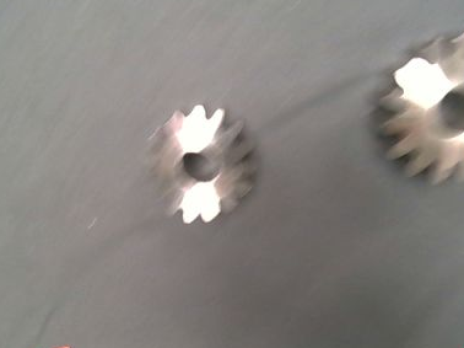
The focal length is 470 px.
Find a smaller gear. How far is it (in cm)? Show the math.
Location: (204, 162)
Edge pixels: (159, 179), (251, 144)
Size in pixels = √((251 - 159)² + (179 - 144)²) = 98 px
Real size ≈ 3.9 cm
Depth = focal length · real size / size in pixels = 470 · 3.9 / 98 = 18.7 cm
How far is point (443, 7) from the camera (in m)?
0.18
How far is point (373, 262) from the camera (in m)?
0.21
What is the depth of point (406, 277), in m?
0.21
